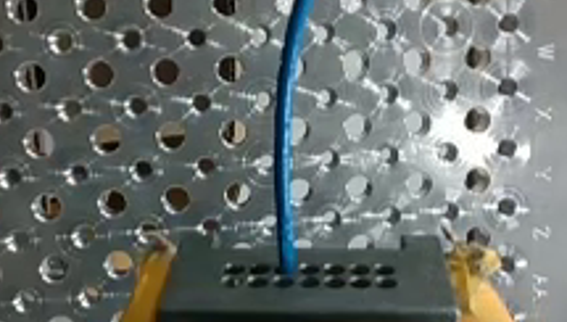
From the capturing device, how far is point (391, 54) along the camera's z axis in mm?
267

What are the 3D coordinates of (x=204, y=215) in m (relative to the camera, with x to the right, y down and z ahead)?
(-0.027, 0.018, 0.271)

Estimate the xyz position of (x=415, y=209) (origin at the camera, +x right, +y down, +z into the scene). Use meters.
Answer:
(0.046, 0.017, 0.277)

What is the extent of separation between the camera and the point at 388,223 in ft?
0.907

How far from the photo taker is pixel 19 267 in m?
0.269

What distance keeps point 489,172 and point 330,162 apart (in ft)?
0.184

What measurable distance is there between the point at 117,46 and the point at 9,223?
0.226 ft

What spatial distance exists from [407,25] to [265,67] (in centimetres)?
4.9

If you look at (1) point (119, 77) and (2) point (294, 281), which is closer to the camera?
(2) point (294, 281)

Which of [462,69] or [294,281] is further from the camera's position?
[462,69]

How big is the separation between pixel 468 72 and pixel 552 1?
0.118 ft

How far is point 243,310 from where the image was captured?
0.357 ft

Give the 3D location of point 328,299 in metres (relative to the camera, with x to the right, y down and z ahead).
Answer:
(0.006, 0.019, 0.110)

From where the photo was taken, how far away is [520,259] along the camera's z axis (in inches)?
11.09

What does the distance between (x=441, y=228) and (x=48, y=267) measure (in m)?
0.137

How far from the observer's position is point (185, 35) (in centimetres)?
25.8

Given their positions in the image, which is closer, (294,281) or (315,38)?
(294,281)

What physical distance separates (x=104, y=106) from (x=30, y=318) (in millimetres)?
77

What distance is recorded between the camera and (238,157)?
0.269 meters

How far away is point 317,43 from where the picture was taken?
0.870 ft

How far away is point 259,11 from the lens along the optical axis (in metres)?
0.260
